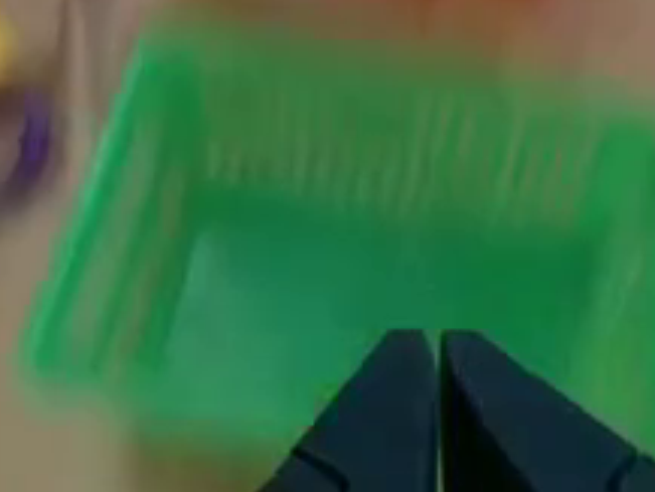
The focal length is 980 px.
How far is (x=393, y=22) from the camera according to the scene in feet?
1.166

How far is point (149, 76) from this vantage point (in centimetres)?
27.6

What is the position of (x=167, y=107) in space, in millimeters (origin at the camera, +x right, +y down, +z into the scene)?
(-47, -41, 287)

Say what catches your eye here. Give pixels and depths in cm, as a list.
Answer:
- green basket [369,242]: 30.6 cm

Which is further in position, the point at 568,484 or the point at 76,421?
the point at 76,421

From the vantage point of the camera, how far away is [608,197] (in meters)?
0.286

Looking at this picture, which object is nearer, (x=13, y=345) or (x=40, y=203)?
(x=13, y=345)

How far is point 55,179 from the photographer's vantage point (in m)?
0.320

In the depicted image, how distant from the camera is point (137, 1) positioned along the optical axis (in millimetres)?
361

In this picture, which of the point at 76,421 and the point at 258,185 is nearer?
the point at 76,421

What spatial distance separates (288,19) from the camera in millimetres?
356

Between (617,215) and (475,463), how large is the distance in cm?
21.7

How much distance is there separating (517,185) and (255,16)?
0.124 meters

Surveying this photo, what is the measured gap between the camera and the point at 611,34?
0.352m

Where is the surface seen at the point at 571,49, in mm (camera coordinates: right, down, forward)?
(89, -72, 349)

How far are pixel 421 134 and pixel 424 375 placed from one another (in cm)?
20.2

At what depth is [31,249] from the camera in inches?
12.17

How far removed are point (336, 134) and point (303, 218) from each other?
0.105ft
